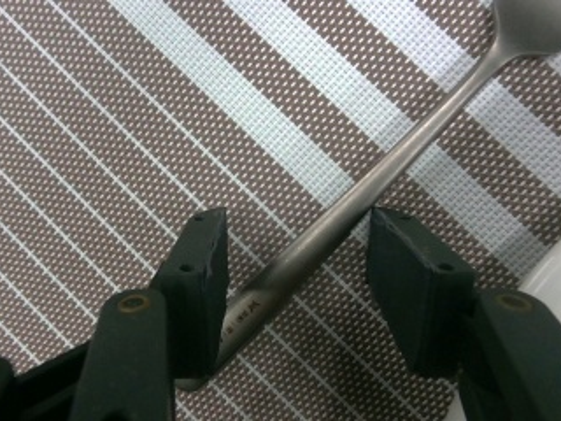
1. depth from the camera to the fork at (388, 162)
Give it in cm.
Around 11.1 cm.
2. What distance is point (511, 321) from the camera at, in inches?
Roughly 2.4 in.
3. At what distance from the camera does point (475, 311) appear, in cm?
I'd estimate 6.6 cm.
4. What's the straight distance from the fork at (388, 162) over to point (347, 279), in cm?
~3.7 cm
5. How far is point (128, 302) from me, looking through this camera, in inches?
2.6 in from the camera.
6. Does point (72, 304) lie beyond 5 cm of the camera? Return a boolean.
True
